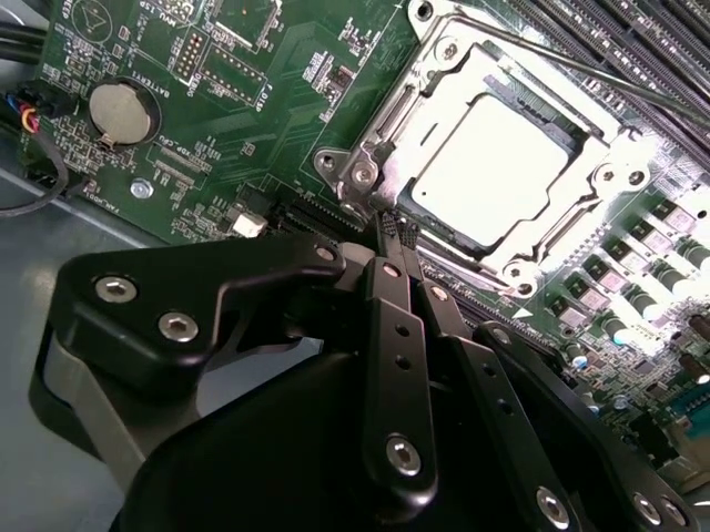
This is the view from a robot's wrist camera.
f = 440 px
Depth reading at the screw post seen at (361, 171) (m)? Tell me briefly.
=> 0.151 meters or so.
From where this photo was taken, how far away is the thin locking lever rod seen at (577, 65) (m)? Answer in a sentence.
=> That's 0.137 meters.
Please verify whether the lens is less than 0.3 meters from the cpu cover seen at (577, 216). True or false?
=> true
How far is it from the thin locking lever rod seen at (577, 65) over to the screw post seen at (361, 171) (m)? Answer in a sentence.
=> My estimate is 0.076 meters.
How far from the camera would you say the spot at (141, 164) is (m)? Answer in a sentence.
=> It's about 0.158 meters away.
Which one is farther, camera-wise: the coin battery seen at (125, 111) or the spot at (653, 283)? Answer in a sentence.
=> My answer is the spot at (653, 283).
